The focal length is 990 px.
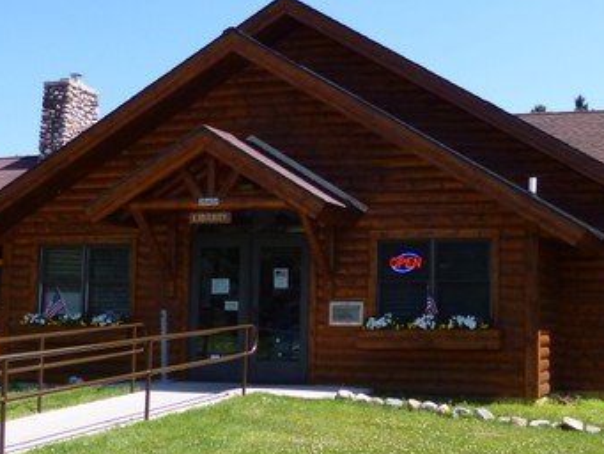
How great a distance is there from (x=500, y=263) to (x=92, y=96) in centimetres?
1464

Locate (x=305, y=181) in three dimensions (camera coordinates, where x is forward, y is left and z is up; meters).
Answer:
(14.65, -0.07, 0.67)

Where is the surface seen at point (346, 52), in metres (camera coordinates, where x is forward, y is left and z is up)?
(17.47, -0.80, 3.09)

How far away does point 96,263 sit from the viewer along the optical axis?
17438mm

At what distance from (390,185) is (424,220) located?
2.68 ft

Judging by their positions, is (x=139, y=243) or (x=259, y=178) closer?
(x=259, y=178)

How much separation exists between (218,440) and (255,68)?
7.95 m

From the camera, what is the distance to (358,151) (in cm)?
1558

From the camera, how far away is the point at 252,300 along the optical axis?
51.9ft

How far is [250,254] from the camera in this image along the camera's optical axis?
15.9 m

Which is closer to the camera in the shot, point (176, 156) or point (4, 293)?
point (176, 156)

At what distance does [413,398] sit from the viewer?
46.9ft

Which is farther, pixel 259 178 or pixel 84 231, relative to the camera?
pixel 84 231

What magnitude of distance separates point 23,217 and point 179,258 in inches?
133

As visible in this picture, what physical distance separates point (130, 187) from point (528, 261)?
6098 mm

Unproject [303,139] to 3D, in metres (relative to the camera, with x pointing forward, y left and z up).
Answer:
(16.18, -0.05, 1.43)

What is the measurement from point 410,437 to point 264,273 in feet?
17.6

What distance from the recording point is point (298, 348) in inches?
612

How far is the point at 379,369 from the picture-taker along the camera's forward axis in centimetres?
1480

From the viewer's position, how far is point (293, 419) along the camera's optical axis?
1203 centimetres

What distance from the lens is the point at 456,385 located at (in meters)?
14.4
